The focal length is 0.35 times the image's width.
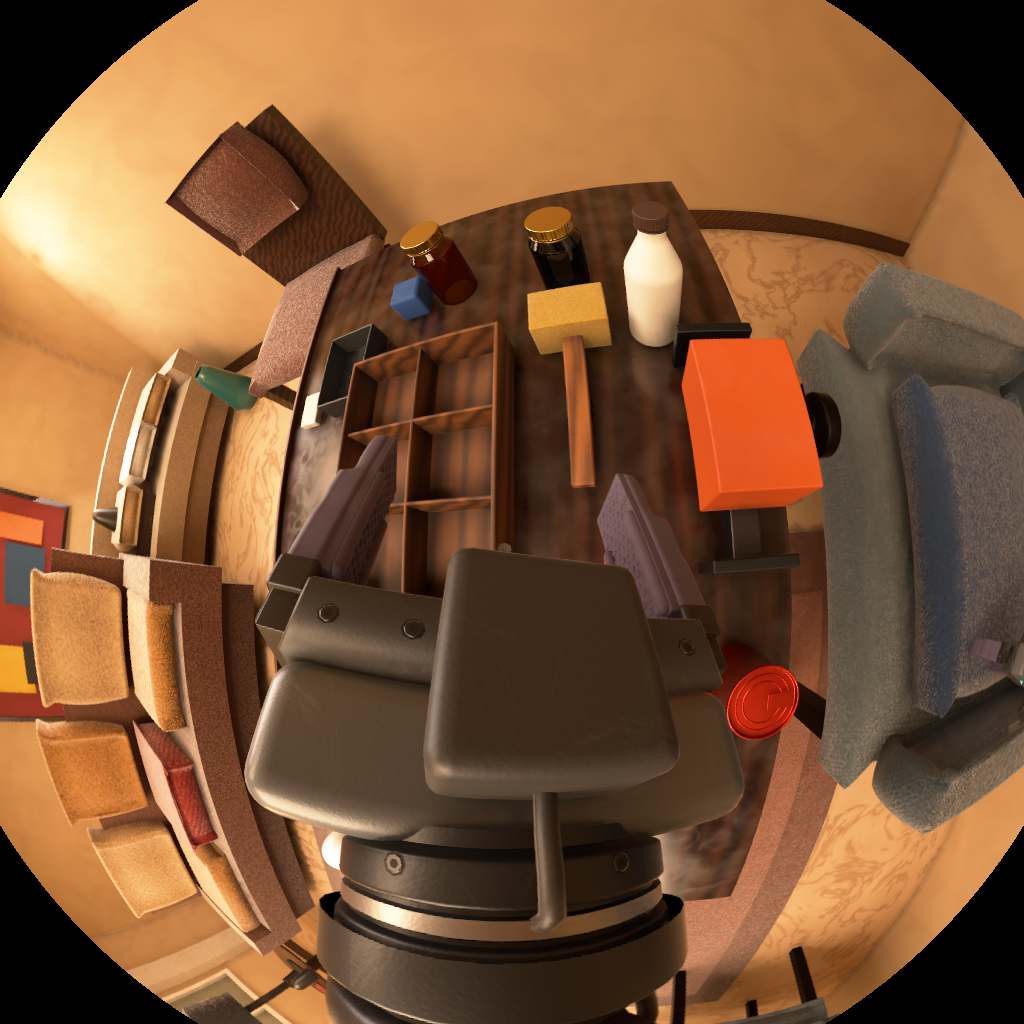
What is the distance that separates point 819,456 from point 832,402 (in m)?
0.050

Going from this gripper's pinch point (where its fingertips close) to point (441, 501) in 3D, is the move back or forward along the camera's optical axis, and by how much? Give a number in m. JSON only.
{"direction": "forward", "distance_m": 0.214}

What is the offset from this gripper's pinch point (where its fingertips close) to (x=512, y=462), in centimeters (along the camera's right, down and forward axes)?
(0.4, -4.1, 24.4)

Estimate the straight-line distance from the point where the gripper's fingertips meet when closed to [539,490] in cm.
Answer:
23.9

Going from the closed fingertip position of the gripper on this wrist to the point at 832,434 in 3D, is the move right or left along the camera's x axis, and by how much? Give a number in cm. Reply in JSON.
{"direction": "right", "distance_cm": 26.7}

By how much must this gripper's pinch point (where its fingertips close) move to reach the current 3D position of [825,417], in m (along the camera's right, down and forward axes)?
(0.262, -0.064, 0.054)

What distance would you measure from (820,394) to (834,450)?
0.049m

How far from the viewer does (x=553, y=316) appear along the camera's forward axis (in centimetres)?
36.5

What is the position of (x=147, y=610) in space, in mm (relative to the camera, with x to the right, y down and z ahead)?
(-1619, 438, 977)

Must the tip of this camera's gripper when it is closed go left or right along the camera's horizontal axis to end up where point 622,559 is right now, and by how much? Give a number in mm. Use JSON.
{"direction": "right", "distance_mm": 46}

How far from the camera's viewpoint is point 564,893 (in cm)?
2.5

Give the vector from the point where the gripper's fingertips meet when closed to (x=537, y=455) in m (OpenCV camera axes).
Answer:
(0.032, -0.050, 0.244)

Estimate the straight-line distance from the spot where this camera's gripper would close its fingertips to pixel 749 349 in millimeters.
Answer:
241

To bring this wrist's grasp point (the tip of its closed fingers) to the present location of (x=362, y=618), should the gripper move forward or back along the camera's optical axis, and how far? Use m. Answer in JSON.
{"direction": "back", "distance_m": 0.093}

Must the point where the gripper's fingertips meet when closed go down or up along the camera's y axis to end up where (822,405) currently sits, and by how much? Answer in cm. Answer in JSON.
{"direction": "up", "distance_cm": 7.5}

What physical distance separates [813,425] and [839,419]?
2.6 cm

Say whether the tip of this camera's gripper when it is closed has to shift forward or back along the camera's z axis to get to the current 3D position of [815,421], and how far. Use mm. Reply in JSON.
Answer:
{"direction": "forward", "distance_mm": 67}

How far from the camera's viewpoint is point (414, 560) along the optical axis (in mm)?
393

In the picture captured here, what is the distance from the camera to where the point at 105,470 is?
1.361m

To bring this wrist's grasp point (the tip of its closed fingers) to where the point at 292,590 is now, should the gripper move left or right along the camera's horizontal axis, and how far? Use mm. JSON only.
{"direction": "left", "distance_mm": 50}
